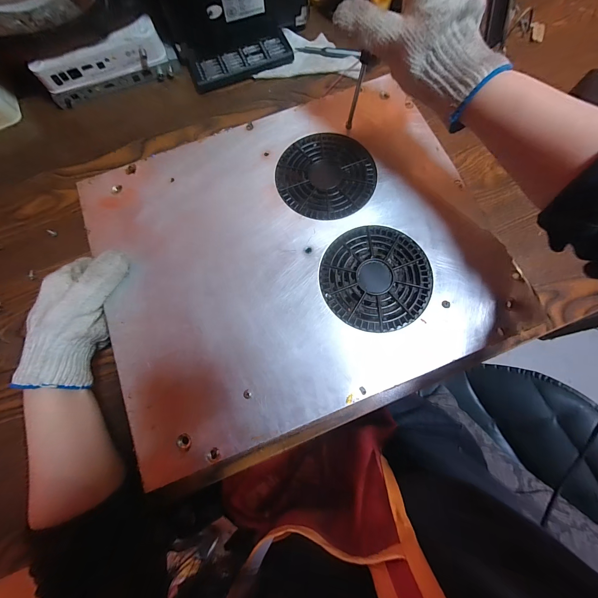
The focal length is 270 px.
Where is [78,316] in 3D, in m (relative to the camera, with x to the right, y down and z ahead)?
(-0.210, 0.016, 0.263)

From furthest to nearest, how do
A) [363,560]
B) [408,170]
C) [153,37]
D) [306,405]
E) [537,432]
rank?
[537,432] > [153,37] > [408,170] > [306,405] > [363,560]

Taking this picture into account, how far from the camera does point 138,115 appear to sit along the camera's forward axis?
436mm

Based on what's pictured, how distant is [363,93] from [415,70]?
12.9 centimetres

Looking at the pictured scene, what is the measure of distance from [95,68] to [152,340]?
0.409m

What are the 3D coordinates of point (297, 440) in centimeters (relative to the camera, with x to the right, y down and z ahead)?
(-0.2, 15.8, 31.1)

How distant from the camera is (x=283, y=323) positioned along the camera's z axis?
272 mm

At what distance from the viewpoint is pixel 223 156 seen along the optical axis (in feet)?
1.033

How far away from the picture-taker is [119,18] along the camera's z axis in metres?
0.360

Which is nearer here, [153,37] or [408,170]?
[408,170]

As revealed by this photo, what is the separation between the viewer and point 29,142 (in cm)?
42.4

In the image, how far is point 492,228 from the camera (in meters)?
0.368

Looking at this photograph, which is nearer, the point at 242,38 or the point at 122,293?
the point at 122,293

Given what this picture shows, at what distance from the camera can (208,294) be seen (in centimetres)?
28.2

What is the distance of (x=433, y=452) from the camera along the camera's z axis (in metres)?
0.390

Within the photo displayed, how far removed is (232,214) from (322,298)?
13.6cm

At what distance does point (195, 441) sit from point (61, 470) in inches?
4.89

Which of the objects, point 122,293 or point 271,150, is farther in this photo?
point 271,150

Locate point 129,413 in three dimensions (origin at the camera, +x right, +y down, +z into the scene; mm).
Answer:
(-157, 106, 256)

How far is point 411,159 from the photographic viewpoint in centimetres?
31.1

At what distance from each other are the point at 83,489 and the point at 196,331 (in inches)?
7.02

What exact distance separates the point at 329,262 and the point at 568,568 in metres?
0.259

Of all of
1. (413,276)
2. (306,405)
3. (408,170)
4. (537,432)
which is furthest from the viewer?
(537,432)
